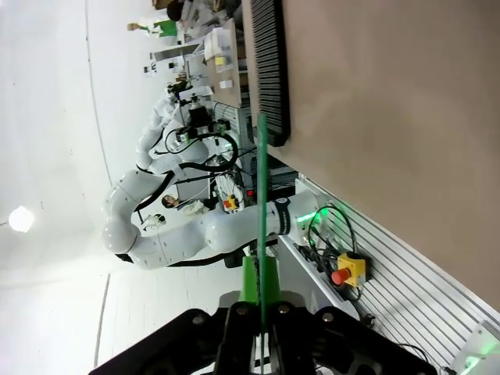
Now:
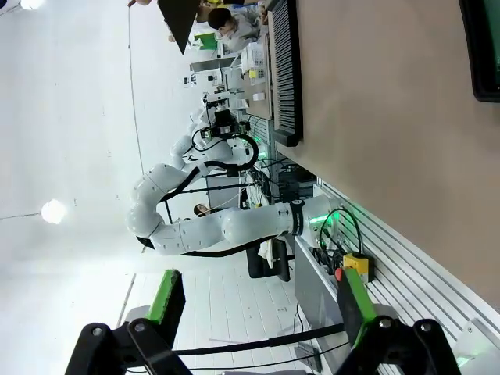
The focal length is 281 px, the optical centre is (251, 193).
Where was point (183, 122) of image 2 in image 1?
[145, 112]
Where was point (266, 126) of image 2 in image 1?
[235, 114]
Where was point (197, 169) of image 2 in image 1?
[171, 172]
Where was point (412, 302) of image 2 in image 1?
[415, 302]
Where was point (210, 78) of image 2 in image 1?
[171, 65]
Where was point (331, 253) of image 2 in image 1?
[321, 252]
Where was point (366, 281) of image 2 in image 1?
[364, 281]
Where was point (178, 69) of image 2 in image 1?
[138, 59]
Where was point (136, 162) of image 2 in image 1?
[99, 157]
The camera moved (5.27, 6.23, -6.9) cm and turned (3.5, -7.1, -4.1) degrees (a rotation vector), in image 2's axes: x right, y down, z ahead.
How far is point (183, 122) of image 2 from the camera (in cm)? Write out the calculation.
In image 1: (145, 112)
Lens distortion: too large to triangulate
Estimated depth ≈ 488.3 cm
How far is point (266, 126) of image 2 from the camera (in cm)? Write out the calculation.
In image 1: (235, 114)
Lens distortion: small
Without the rotation = (235, 114) rotated by (-3.5, 7.1, 4.1) degrees = (275, 132)
Shift in x = 275 − 266 = 9 px, too small to triangulate
Estimated depth ≈ 203.0 cm
